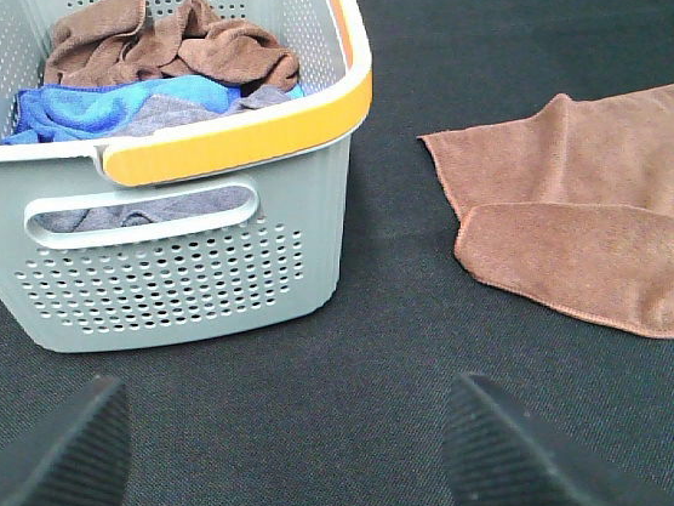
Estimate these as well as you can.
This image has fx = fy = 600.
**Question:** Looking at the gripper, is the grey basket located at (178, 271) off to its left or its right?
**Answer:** Left for the grey basket located at (178, 271).

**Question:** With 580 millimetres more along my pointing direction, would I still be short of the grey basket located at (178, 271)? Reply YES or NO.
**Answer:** NO

